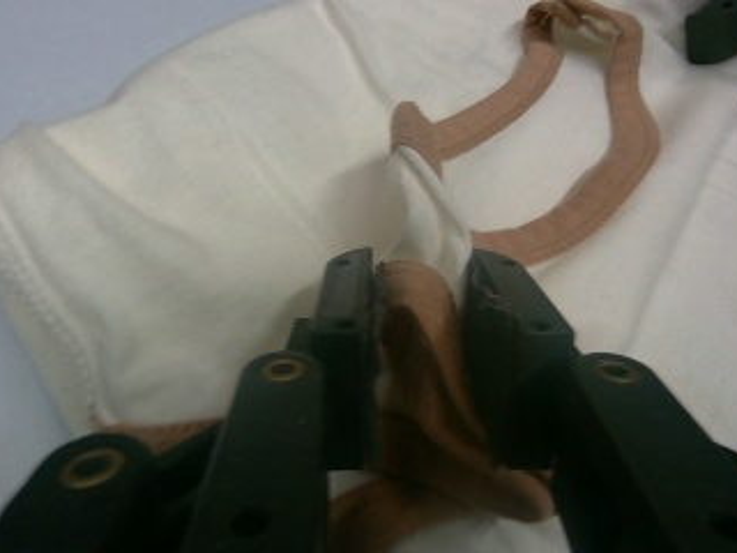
Where along the depth axis is pixel (x=72, y=291), counting from the camera? Use cm. Digits only. 9.3
Where along the depth axis is the bodysuit at (x=208, y=197), counting from the camera? Use cm. Digits only. 11.3
Where along the depth axis is pixel (x=528, y=56), counting from the camera? Use cm. Digits only. 17.3
Where along the depth axis is pixel (x=51, y=413), counting from the camera? Use cm. Digits only. 9.5
Where along the depth axis is pixel (x=484, y=362), counting from the camera? Use cm. Digits only. 8.3
Where along the depth axis is pixel (x=44, y=100), counting from the camera? Use cm. Digits only. 13.8
Tell me how far into the scene pixel (x=42, y=164) sits, measured from the camera. Use cm. Digits only. 10.7
Is the gap between the camera and pixel (x=344, y=35) smaller than 10cm? (Y/N) N
